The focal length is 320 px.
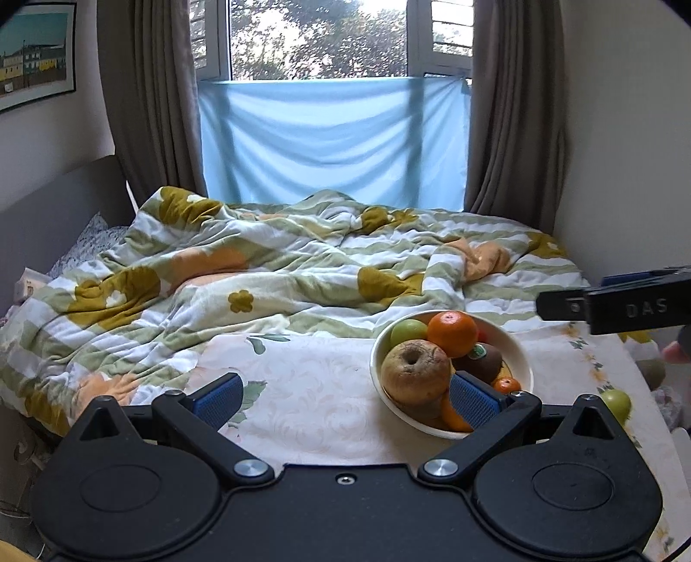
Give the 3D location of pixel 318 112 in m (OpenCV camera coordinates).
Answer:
(-0.123, -0.872, 1.297)

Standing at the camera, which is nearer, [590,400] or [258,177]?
[590,400]

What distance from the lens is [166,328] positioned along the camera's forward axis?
731 mm

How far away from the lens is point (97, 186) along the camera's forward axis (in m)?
1.07

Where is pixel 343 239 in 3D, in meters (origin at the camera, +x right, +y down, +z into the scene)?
(-0.007, -0.215, 1.106)

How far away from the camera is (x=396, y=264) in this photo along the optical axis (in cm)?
94.5

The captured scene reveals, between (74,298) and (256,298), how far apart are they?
560 millimetres

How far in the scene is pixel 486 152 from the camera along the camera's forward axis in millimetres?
1229

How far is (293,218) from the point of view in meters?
1.08

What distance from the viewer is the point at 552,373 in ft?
1.19

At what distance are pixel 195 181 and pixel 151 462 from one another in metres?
1.55

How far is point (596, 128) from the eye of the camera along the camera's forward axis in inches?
31.52

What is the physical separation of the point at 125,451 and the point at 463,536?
74 millimetres

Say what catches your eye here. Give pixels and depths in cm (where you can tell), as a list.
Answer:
- green fruit (616, 401)
- bowl (525, 368): 33.9 cm

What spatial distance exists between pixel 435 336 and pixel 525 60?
54.37 inches

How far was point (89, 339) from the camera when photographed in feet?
2.15

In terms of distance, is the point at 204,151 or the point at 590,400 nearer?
the point at 590,400
